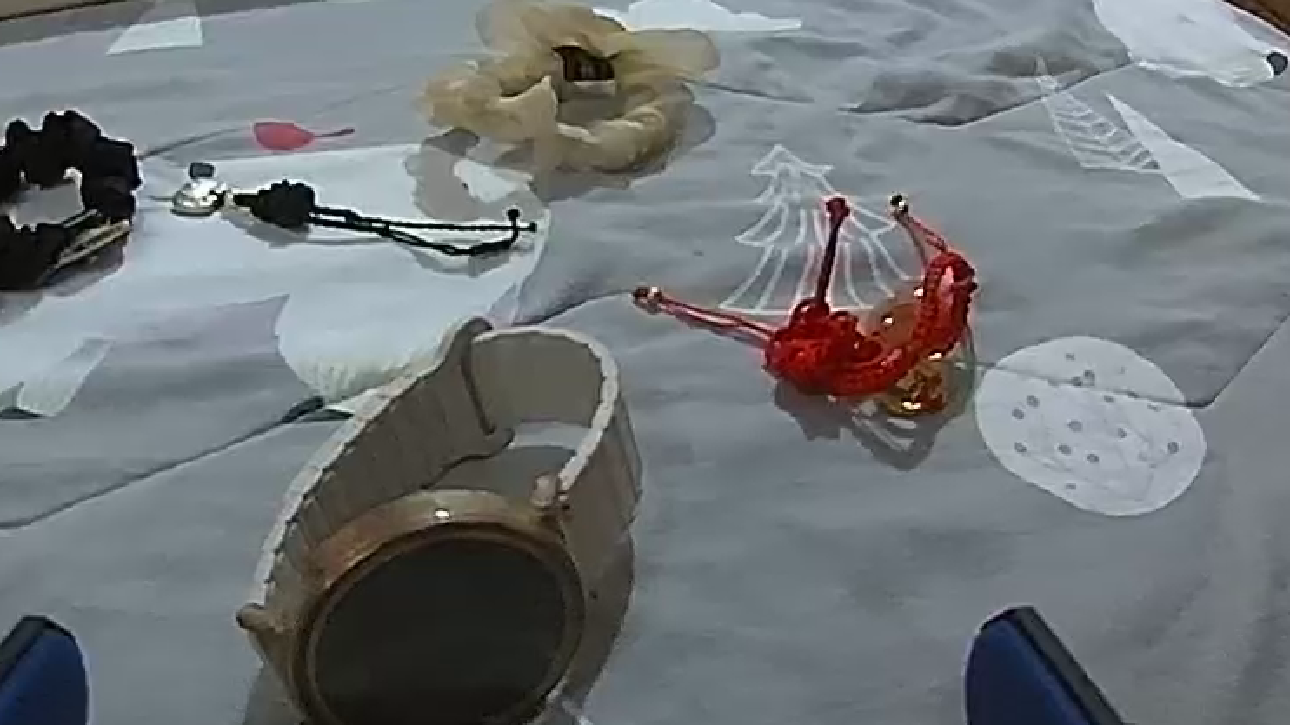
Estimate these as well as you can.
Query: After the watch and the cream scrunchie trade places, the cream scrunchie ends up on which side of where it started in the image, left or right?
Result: Left.
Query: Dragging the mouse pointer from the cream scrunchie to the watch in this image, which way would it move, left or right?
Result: Left.
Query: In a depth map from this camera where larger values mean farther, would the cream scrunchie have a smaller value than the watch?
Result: No.
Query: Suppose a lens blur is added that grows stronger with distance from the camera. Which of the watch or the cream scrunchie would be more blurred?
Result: The cream scrunchie.
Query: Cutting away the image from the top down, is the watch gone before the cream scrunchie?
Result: No.
